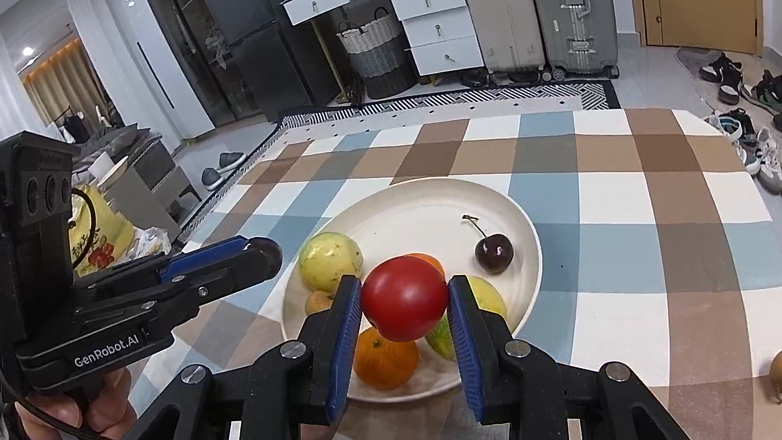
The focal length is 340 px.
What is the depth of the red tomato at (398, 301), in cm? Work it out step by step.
Real size ≈ 3.1 cm
Edges: (373, 325), (436, 268)
Size in pixels = √((436 - 373)² + (325 - 268)²) = 85 px
Distance from the camera = focal length · real size / size in pixels = 340 · 3.1 / 85 = 12.4 cm
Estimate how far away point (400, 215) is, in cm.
33.6
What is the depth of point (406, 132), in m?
0.489
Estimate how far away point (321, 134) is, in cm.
196.5
